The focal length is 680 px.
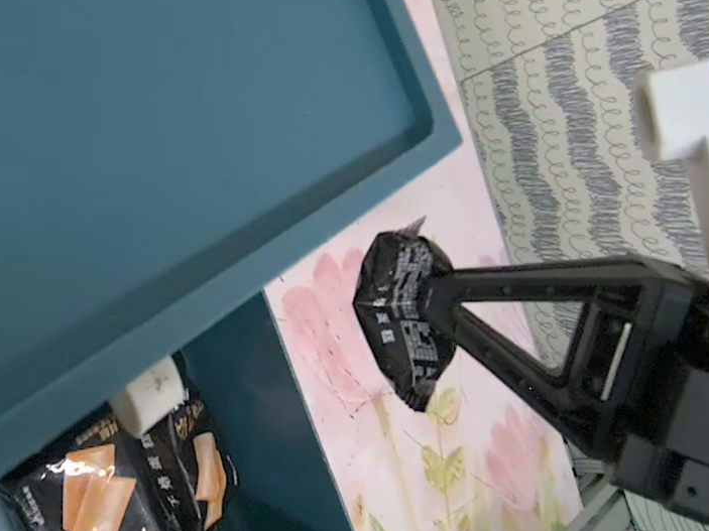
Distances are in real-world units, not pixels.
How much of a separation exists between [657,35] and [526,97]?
11.9 cm

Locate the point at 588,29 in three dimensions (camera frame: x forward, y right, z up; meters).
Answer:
(0.696, 0.206, 0.209)

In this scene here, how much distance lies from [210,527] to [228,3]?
8.79 inches

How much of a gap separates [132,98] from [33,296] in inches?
1.59

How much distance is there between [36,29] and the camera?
0.103m

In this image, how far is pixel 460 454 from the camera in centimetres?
56.8

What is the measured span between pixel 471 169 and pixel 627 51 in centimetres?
16.6

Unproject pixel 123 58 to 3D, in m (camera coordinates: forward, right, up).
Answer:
(0.116, -0.042, 0.035)

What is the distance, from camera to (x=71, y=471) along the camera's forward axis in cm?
24.1

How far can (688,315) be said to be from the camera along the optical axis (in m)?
0.272

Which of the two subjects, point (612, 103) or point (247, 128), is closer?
point (247, 128)

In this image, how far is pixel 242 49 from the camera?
14.0 centimetres

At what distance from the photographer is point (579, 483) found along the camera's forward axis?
743 millimetres

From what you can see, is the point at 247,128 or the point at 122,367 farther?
the point at 247,128

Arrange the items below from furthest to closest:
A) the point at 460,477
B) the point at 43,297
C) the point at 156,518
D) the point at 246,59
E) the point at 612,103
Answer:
the point at 612,103 > the point at 460,477 > the point at 156,518 > the point at 246,59 > the point at 43,297

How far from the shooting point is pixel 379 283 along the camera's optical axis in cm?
29.8

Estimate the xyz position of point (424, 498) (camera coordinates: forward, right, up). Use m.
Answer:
(0.522, 0.041, -0.152)

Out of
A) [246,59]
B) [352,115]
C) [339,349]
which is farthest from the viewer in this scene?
[339,349]

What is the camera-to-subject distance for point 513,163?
761 millimetres

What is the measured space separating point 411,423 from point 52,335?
1.481ft

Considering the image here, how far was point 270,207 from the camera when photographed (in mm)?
139

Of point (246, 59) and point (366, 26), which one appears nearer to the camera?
point (246, 59)

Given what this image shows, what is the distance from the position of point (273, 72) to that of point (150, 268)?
55mm
